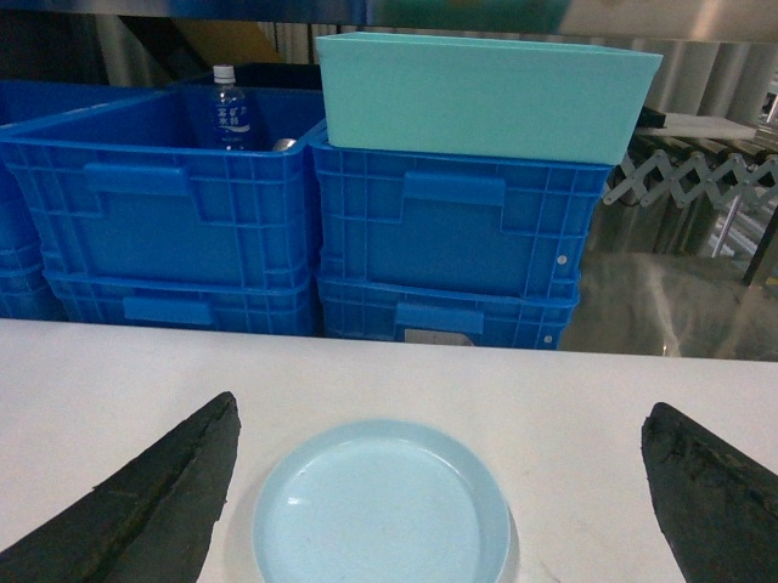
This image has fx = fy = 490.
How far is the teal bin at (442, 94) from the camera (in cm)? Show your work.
Real size ~ 30.1 cm
Edges: (323, 87), (641, 108)
Size in the image = sqrt((641 - 323)**2 + (108 - 87)**2) = 319 px
Depth = focal length * real size / size in the image = 490 * 30.1 / 319 = 46.2 cm
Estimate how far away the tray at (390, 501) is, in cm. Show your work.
Real size ~ 18.6 cm
Edges: (257, 501), (505, 501)
Size in the image = 505 - 257 = 248 px
Depth = focal length * real size / size in the image = 490 * 18.6 / 248 = 36.8 cm
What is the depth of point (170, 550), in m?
0.077
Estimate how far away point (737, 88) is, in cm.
192.5
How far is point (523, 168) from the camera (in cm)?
49.5
